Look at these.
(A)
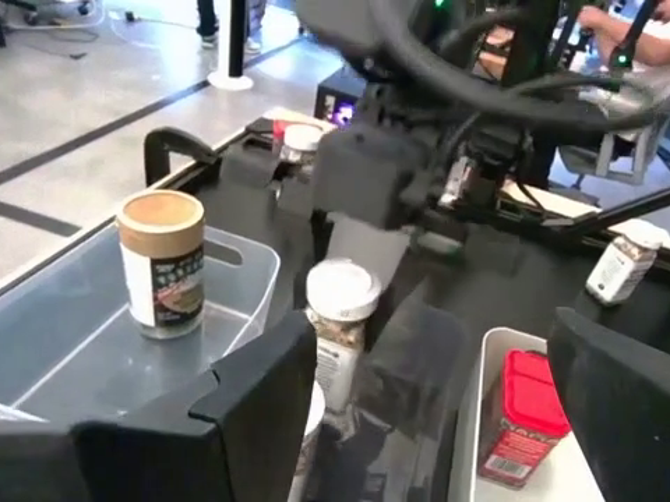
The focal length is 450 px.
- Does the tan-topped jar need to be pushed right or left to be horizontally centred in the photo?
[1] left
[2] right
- 2
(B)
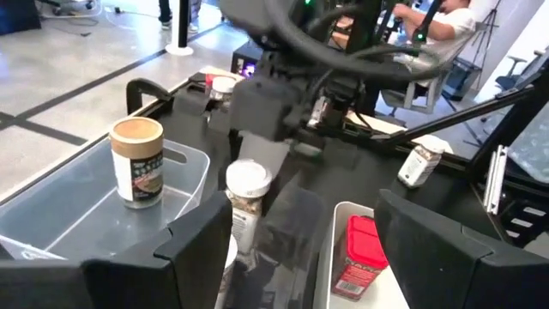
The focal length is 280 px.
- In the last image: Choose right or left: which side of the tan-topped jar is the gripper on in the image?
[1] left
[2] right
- 2
